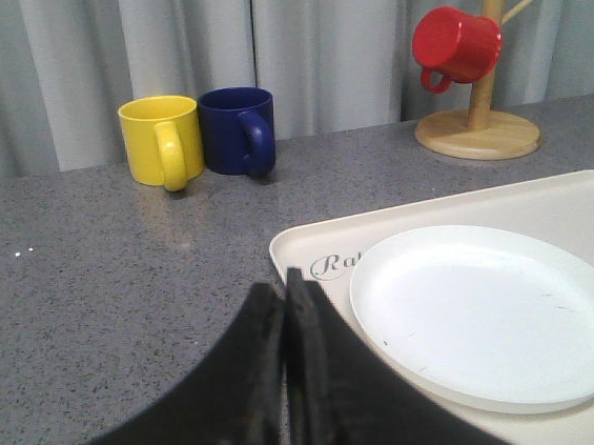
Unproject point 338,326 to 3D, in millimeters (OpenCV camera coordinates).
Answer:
(7, 18, 93)

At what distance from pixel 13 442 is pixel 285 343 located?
0.898ft

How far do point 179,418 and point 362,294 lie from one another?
337 mm

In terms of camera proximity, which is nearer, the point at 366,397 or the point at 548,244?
the point at 366,397

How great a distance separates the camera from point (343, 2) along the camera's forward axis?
0.622 meters

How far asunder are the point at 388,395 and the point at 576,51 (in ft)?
2.777

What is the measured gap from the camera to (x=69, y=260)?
0.463 meters

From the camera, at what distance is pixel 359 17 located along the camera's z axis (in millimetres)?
633

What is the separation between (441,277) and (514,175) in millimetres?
216

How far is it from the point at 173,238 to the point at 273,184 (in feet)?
0.457

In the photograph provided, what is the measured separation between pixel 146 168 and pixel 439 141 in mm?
350

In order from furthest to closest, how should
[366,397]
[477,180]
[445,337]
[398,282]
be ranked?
[477,180] → [398,282] → [445,337] → [366,397]

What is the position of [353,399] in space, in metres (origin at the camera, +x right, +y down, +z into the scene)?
(0.007, 0.023, 0.069)

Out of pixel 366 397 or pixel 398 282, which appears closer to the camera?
pixel 366 397

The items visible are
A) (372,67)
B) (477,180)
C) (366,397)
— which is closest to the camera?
(366,397)

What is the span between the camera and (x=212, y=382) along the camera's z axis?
0.242 ft

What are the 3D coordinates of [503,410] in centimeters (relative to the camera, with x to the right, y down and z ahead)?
(11.8, 10.7, 30.6)

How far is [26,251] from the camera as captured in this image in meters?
0.477

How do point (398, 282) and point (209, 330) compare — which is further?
point (398, 282)

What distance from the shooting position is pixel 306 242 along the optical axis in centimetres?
46.9

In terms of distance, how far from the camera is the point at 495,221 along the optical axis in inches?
19.09

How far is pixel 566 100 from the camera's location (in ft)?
2.519

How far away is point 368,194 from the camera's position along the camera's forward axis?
54.7cm
